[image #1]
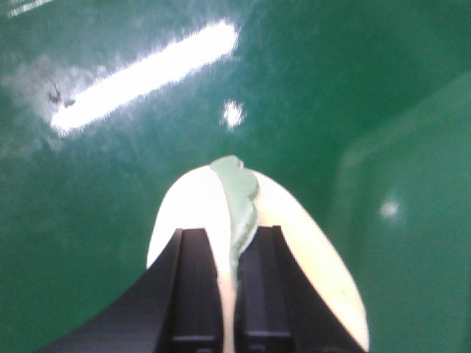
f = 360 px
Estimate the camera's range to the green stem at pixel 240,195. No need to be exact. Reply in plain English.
Its depth is about 12 centimetres.
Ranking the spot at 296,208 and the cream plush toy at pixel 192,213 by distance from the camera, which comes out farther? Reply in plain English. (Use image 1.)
The spot at 296,208, by depth.
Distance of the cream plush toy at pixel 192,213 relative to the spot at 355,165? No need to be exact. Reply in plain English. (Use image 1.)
Somewhere around 10 centimetres.
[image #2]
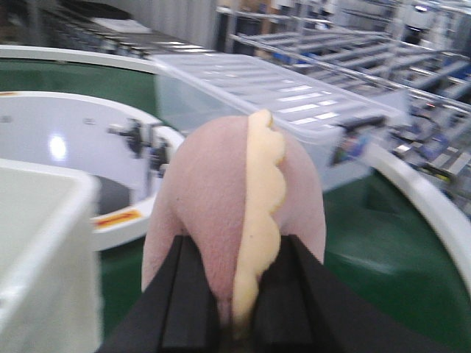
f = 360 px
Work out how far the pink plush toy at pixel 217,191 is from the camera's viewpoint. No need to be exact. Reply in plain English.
Its depth is about 11 centimetres.
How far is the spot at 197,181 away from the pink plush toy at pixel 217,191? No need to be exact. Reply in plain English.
That's roughly 1 centimetre.
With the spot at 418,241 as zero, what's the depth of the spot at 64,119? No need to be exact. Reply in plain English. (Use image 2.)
Close to 31 centimetres.
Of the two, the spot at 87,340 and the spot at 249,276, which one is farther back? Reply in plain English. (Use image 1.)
The spot at 249,276 sits farther back.
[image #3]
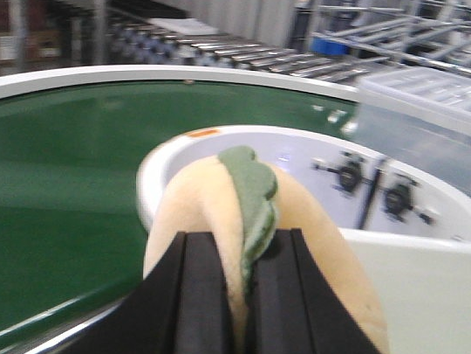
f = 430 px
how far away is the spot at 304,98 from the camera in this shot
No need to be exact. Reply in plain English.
Around 144 centimetres.
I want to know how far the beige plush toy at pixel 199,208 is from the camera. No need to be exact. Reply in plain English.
About 12 centimetres from the camera.
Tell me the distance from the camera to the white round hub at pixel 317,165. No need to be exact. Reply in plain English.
About 103 centimetres from the camera.
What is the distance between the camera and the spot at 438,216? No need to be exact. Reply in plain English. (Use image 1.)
I'd estimate 18 centimetres.
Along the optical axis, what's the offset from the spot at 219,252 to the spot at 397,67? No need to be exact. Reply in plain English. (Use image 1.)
10 centimetres more distance.
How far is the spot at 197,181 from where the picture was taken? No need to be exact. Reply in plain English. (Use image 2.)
About 11 centimetres from the camera.
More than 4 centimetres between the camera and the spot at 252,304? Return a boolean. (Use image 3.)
true
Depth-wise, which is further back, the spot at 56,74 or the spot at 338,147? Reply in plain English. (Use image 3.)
The spot at 56,74 lies farther out.
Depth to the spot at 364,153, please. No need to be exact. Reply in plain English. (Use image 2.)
84 centimetres, roughly.
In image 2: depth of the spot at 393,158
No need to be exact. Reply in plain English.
The camera is 96 centimetres from the spot at 393,158.
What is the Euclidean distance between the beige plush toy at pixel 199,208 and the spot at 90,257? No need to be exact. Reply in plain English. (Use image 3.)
About 53 centimetres apart.
